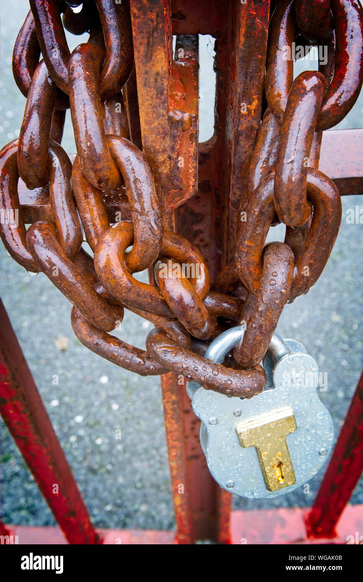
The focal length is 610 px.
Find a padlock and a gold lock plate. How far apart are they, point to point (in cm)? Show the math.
Padlock: pixel (264, 423), depth ~ 27.3 cm
Gold lock plate: pixel (271, 445), depth ~ 27.9 cm
Gap in the image plane ~ 1.2 cm
Depth gap = 27.9 - 27.3 = 0.6 cm
Distance = sqrt(gap in the image plane**2 + depth gap**2) = sqrt(1.2**2 + 0.6**2) = 1.3 cm
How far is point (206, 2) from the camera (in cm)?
24.5
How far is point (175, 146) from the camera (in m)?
0.238
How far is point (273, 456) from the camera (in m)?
0.282
